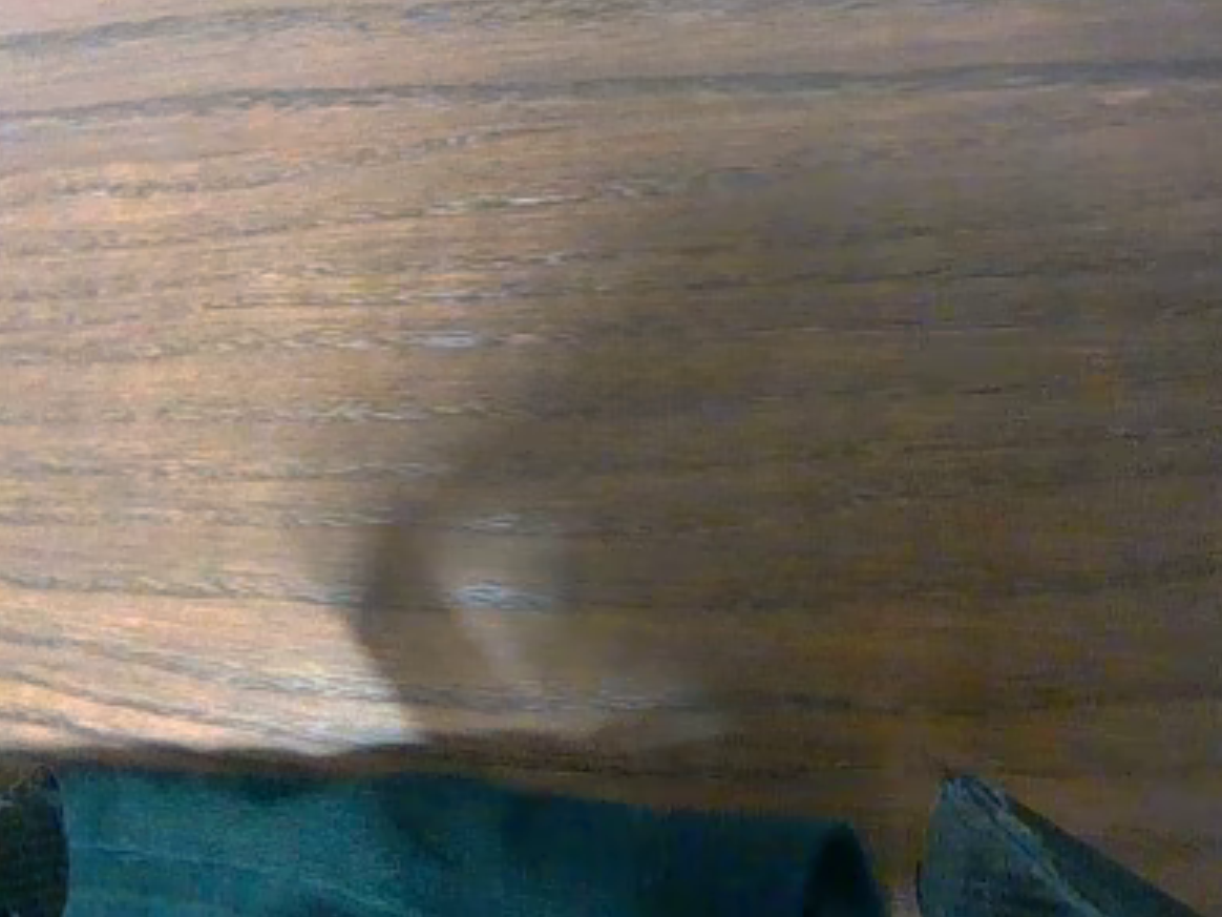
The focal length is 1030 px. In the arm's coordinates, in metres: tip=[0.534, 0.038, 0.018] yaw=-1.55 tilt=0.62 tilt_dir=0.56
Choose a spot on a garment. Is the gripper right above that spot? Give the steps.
Garment: at (407, 912)
Where the gripper would land: (558, 807)
Gap right in the picture ≈ -0.018 m
Gap up in the picture ≈ -0.013 m
Picture right, in the arm's axes = (cos(yaw), sin(yaw)) = (cos(-1.55), sin(-1.55)) = (0.021, -1.000)
Picture up, in the arm's axes = (-sin(yaw), cos(yaw)) = (1.000, 0.021)
Move = gap right × picture right + gap up × picture up = -0.018 × (0.021, -1.000) + (-0.013) × (1.000, 0.021) = (-0.013, 0.018) m
Target = tip + move = (0.534, 0.038) + (-0.013, 0.018) = (0.521, 0.056) m
Distance to move = √((-0.013)² + 0.018²) = 0.022 m
Lined up (within 0.02 m)? 0.022 ≥ 0.02, so no
